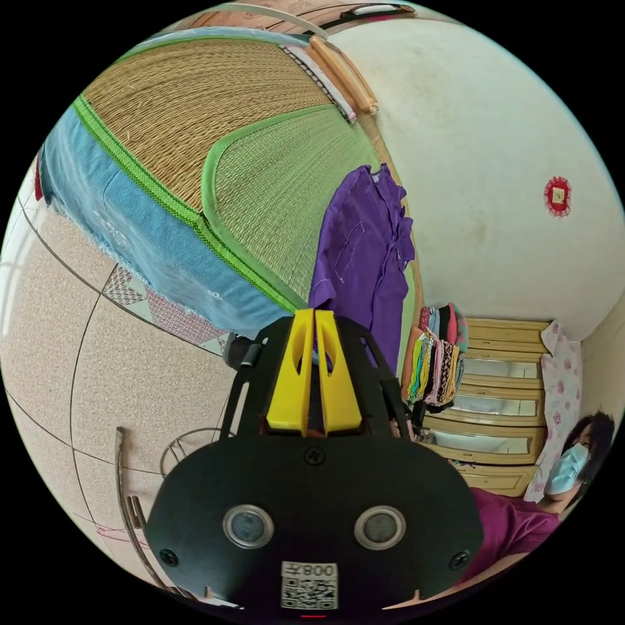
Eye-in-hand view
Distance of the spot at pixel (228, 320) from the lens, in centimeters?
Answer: Roughly 39.1 cm.
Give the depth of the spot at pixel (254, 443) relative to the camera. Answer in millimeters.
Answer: The depth is 50 mm.
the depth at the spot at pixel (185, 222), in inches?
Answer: That's 6.4 in.
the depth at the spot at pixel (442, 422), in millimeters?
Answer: It's 1858 mm away.
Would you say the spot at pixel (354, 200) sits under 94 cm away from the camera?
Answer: Yes
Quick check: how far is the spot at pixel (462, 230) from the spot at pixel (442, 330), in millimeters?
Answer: My estimate is 1061 mm.
